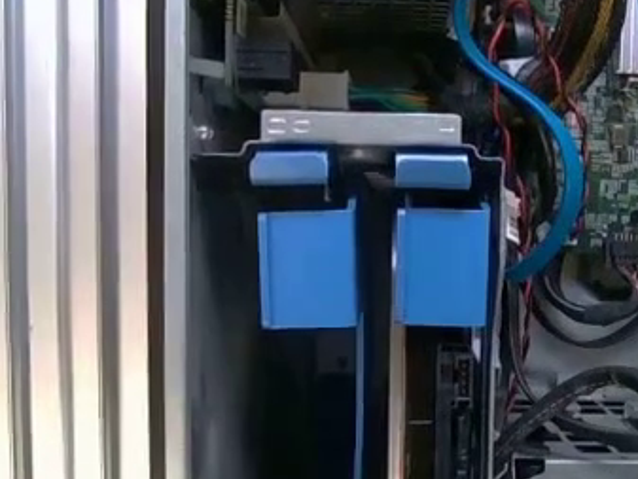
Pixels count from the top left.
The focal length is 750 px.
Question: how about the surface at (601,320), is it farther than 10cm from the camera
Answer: yes

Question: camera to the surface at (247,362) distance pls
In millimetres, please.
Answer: approximately 231mm

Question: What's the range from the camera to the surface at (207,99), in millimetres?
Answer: approximately 177mm

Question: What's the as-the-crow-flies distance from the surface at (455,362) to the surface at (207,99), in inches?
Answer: approximately 3in

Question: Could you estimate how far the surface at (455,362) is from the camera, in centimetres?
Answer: approximately 17cm

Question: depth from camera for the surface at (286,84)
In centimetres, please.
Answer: approximately 19cm

